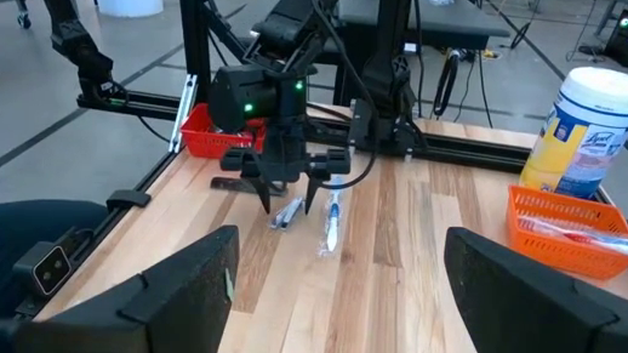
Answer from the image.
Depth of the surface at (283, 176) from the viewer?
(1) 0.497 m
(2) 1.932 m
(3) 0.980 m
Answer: (1)
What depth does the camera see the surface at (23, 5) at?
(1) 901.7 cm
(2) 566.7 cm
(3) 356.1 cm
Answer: (3)
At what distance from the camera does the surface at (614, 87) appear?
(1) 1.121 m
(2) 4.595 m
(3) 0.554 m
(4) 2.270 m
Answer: (3)
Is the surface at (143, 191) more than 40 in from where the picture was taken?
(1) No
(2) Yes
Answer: (1)
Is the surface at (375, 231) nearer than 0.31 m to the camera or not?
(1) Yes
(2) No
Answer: (2)
